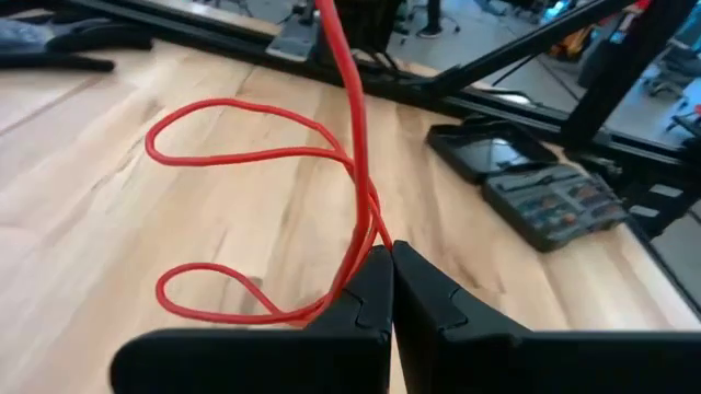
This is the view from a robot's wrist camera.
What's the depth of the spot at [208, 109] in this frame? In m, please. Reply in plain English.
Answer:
The spot at [208, 109] lies at roughly 0.358 meters from the camera.
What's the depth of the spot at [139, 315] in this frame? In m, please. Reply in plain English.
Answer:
The spot at [139, 315] lies at roughly 0.191 meters from the camera.
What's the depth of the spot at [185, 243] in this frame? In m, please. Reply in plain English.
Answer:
The spot at [185, 243] lies at roughly 0.233 meters from the camera.
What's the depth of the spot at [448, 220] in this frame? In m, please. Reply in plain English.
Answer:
The spot at [448, 220] lies at roughly 0.321 meters from the camera.
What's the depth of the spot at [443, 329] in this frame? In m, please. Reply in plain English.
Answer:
The spot at [443, 329] lies at roughly 0.059 meters from the camera.
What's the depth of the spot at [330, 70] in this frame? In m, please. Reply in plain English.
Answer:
The spot at [330, 70] lies at roughly 0.464 meters from the camera.
